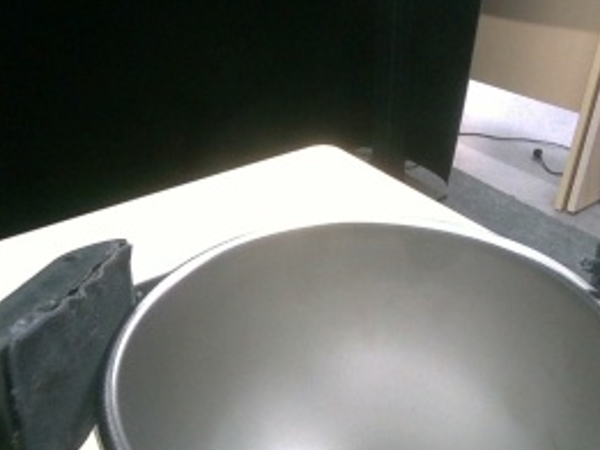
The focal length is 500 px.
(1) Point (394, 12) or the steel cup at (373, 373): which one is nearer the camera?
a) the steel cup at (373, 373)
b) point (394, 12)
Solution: a
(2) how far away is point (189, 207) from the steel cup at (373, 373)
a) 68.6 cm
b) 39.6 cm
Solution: b
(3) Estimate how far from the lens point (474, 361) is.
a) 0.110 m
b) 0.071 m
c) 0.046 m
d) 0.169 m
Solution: a
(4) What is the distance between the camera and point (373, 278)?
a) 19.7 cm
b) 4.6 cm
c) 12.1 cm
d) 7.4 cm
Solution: c
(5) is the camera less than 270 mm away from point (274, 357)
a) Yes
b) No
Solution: a
